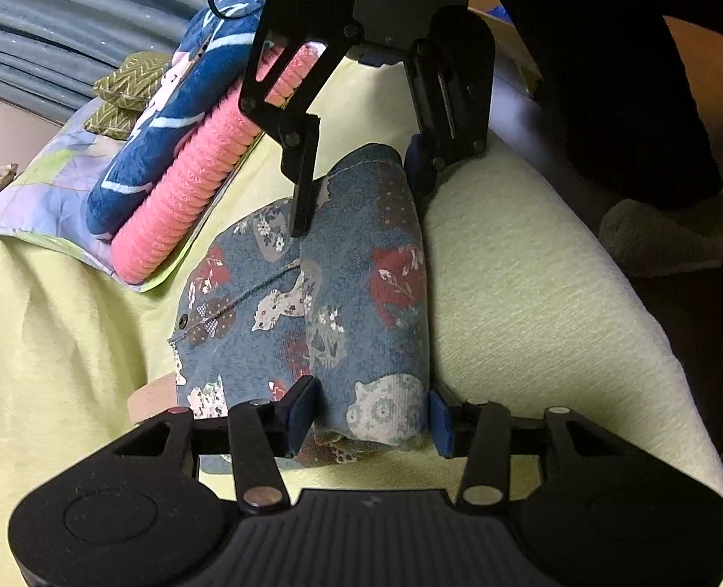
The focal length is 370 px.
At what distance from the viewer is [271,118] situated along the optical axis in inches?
6.28

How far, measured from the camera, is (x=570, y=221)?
0.15m

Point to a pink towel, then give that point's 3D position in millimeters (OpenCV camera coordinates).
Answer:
(199, 174), at (-227, -167, 475)

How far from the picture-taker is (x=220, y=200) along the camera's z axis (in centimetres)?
52.0

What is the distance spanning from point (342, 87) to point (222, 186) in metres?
0.25

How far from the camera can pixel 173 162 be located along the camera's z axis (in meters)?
0.48

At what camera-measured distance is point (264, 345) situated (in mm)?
201

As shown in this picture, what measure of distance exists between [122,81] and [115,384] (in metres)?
0.69

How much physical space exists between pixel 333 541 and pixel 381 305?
102 mm

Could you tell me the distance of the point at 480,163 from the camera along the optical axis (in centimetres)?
19.2

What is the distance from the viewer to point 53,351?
0.41m

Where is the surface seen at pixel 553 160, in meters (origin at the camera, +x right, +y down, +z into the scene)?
(0.336, -0.238, 0.577)

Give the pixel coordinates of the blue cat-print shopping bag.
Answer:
(354, 299)

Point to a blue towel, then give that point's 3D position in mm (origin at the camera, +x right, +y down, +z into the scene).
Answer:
(164, 114), at (-274, -249, 429)

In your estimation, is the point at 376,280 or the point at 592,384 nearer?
the point at 592,384

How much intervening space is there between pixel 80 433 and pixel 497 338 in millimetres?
521

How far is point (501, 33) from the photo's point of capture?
16.16 inches

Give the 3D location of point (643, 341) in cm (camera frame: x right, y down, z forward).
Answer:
(10.6, 1.7, 11.2)

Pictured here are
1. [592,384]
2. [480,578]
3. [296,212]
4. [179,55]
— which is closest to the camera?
[480,578]

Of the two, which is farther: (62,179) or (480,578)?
(62,179)

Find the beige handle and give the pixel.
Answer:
[149, 404]
